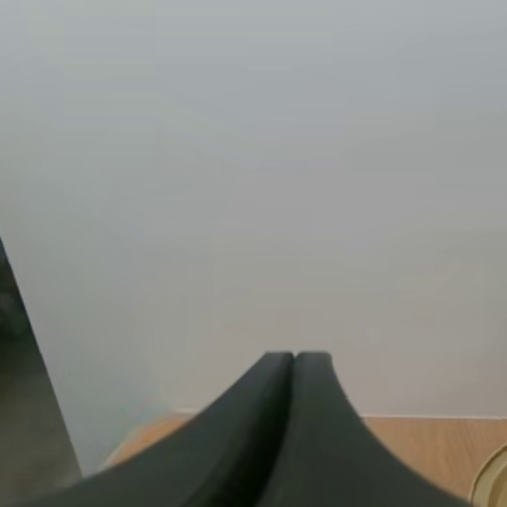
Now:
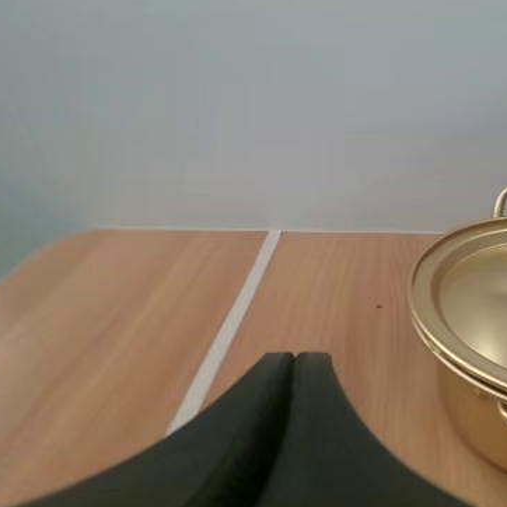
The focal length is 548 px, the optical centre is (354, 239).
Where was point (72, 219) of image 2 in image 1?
[159, 406]
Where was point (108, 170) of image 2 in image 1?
[194, 365]
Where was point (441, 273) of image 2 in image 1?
[497, 494]
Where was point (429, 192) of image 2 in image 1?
[477, 383]
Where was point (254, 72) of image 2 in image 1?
[322, 287]
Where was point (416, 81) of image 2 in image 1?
[461, 292]
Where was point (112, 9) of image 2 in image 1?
[206, 241]
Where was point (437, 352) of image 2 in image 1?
out of view
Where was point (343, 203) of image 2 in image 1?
[400, 393]
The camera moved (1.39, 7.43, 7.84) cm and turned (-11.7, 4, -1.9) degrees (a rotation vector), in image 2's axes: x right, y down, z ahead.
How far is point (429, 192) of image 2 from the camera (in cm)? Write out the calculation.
In image 1: (477, 383)
Lens distortion: small
Corrected for the turn = (477, 383) rotated by (11.7, -4, 1.9) degrees = (431, 270)
Parallax in y = 270 - 192 = 78 px
Pixels from centre = 270 - 239 = 31 px
Depth = (focal length * move down - pixels from centre * move ahead) / parallax = (548 * 7.43 - 31 * 7.84) / 78 = (4071.64 - 243.04) / 78 = 3828.6 / 78 = 49.1 cm
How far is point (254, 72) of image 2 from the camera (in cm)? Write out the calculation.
In image 1: (322, 287)
Lens distortion: small
Corrected for the turn = (322, 287) rotated by (11.7, -4, 1.9) degrees = (283, 173)
Parallax in y = 173 - 72 = 101 px
Pixels from centre = 173 - 239 = -66 px
Depth = (focal length * move down - pixels from centre * move ahead) / parallax = (548 * 7.43 - (-66) * 7.84) / 101 = (4071.64 - (-517.44)) / 101 = 4589.08 / 101 = 45.4 cm
